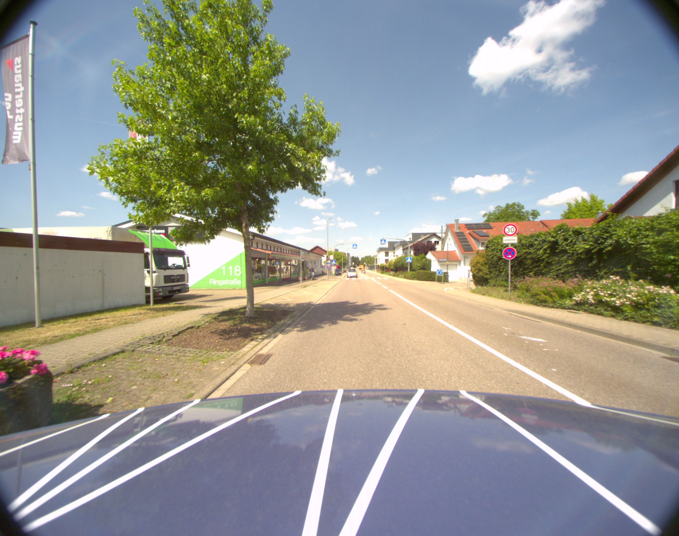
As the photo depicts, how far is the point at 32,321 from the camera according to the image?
5.46 metres

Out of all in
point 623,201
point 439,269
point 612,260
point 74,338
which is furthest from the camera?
point 439,269

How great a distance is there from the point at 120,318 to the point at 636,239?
1557 cm

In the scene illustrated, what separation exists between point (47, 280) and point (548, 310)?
52.6 feet

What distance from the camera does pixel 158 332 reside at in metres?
5.78

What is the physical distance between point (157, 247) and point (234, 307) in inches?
210

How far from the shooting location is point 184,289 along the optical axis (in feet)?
39.7

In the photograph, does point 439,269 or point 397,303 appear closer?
point 397,303

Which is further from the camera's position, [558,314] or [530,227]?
[530,227]

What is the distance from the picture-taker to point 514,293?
40.3 ft

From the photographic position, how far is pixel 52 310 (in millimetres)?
6579

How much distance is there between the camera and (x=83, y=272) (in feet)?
24.1

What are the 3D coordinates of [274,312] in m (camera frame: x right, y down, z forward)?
(-2.49, 1.56, 8.96)

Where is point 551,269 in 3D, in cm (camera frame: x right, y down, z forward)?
(943, -5, 1068)

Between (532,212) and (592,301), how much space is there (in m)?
68.2

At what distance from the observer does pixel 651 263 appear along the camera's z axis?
6.70 metres

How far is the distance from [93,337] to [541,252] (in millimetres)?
15960

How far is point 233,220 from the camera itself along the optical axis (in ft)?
20.8

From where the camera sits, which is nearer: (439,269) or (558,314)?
(558,314)

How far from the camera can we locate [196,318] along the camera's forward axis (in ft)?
24.1

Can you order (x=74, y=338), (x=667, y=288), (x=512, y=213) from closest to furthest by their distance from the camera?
1. (x=74, y=338)
2. (x=667, y=288)
3. (x=512, y=213)

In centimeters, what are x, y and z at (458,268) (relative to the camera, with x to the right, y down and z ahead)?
(1566, -35, 3163)

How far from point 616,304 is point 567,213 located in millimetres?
58049
